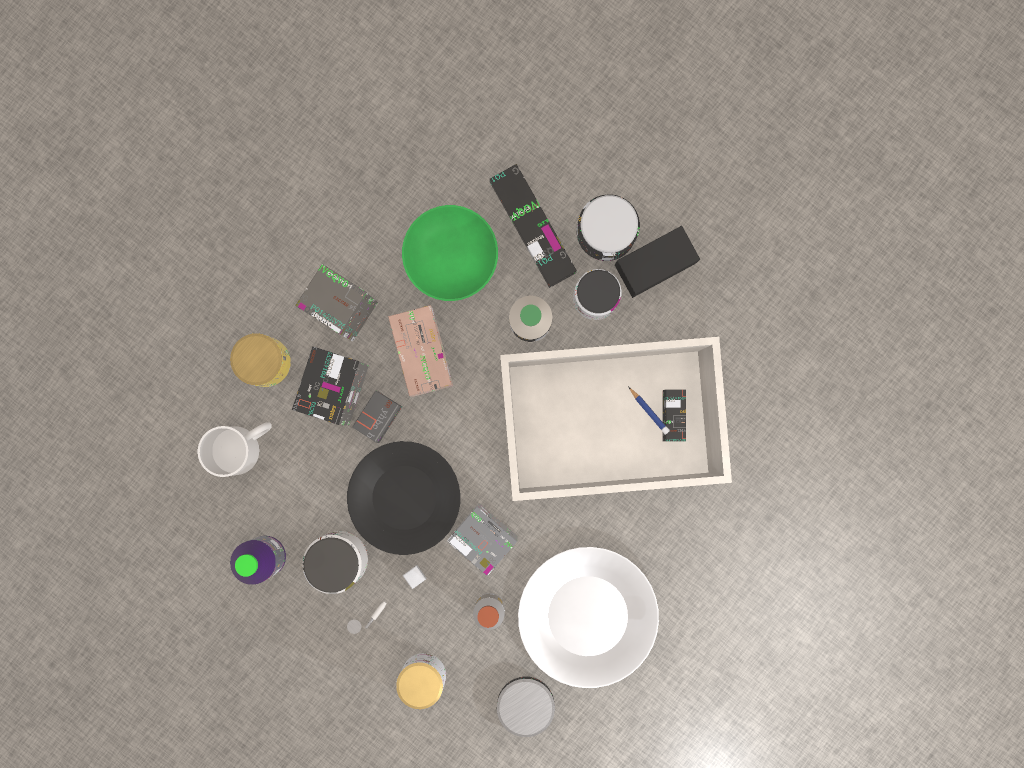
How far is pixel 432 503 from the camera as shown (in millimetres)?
2800

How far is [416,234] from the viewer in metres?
2.799

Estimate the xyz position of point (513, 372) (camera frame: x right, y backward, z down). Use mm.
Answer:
(2, -2805, -17)

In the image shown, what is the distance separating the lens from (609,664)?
2.785 m

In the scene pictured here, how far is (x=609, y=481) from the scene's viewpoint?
2.770 m

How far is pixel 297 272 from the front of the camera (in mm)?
2814

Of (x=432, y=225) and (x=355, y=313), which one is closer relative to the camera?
(x=355, y=313)

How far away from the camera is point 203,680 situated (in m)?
2.799

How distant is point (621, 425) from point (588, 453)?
64 millimetres

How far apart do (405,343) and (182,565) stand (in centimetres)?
47.2

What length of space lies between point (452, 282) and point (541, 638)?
0.541 meters

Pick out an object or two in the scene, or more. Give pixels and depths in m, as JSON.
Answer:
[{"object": "box", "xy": [420, 351], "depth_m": 2.736}]

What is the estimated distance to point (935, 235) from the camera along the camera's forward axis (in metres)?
2.810

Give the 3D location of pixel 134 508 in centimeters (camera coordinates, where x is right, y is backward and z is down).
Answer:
(-55.9, -280.7, 18.4)

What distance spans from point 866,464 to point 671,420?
1.019 feet

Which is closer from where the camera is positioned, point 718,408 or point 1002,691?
point 718,408

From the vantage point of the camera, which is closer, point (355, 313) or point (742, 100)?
point (355, 313)

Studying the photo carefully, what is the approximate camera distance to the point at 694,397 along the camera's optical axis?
280.3cm
